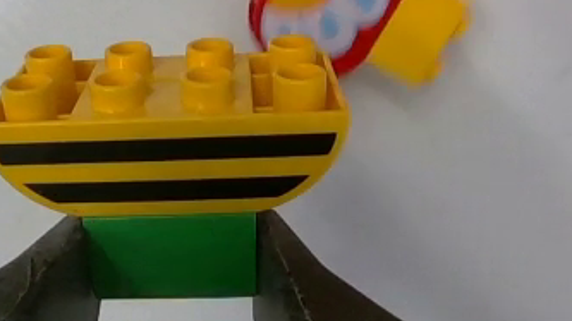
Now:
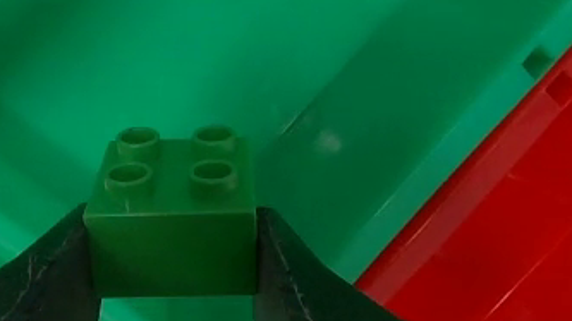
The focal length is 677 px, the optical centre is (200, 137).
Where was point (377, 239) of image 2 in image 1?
out of view
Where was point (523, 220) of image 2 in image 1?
out of view
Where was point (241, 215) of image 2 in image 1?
moved
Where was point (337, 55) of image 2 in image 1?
out of view
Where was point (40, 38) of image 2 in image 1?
out of view
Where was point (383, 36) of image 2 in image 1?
out of view
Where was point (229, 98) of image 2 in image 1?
out of view
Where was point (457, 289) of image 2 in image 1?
out of view
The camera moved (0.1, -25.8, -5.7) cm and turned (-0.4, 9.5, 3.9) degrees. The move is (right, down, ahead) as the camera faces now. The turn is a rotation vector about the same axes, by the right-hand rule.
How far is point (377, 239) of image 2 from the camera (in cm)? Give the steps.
Match in image 1: out of view, so can't triangulate
Estimated depth ≈ 17.0 cm
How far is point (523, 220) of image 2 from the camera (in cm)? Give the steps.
Match in image 1: out of view, so can't triangulate
Estimated depth ≈ 26.6 cm
